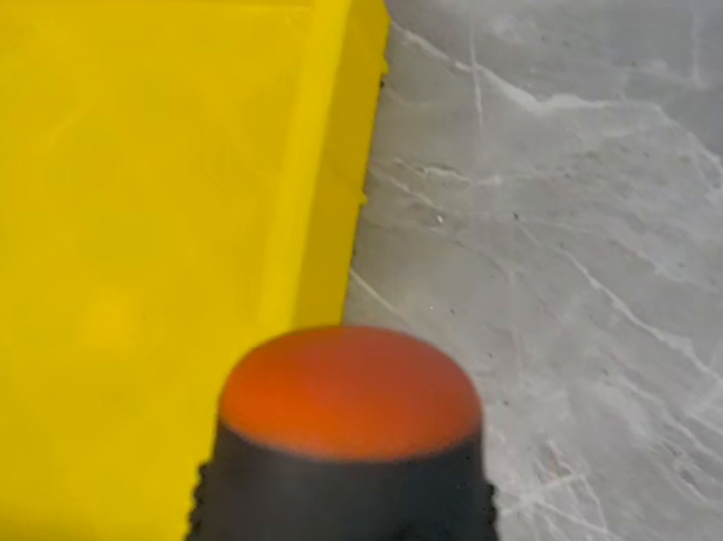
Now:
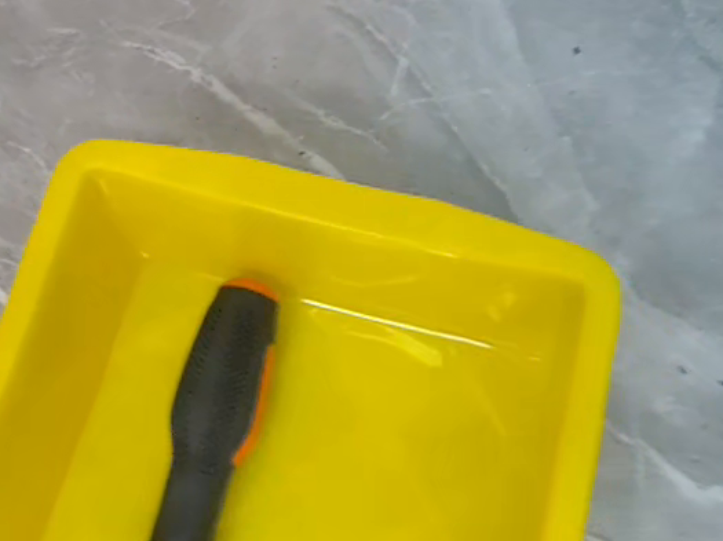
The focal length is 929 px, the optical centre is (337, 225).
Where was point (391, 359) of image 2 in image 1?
[225, 36]
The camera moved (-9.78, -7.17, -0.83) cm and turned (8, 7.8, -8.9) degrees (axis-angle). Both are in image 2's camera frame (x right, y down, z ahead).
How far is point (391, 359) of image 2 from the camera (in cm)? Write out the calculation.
Match in image 1: (225, 36)
Lens distortion: small, but non-square pixels can throw off triangulation
Depth by eye ≈ 33.7 cm
